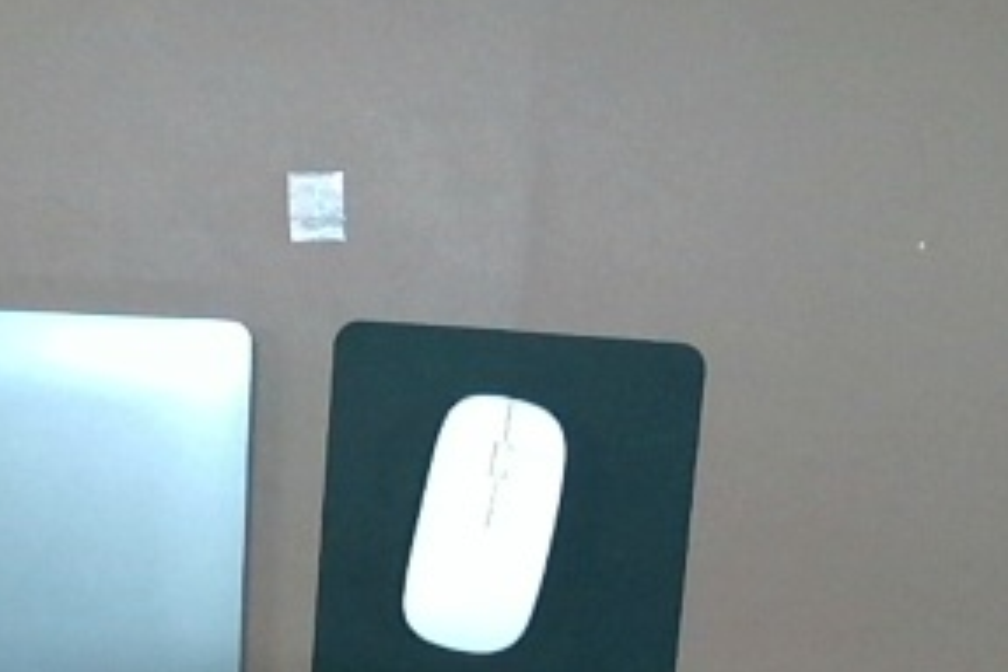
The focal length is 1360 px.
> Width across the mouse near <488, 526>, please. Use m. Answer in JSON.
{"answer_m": 0.059}
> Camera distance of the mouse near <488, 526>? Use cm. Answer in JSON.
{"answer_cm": 60.6}
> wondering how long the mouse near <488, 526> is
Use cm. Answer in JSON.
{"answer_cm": 11.2}
